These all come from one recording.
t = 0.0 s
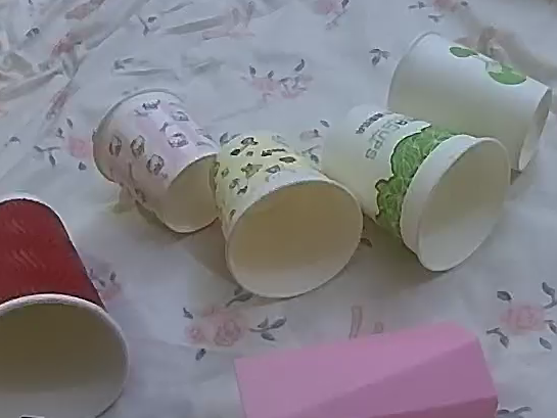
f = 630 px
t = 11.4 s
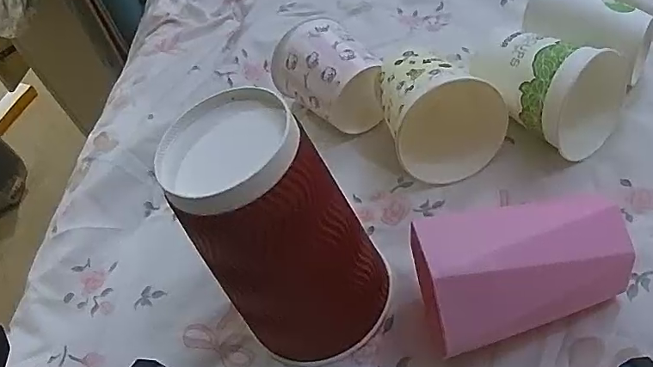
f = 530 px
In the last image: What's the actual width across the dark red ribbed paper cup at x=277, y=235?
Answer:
Best guess: 6.3 centimeters.
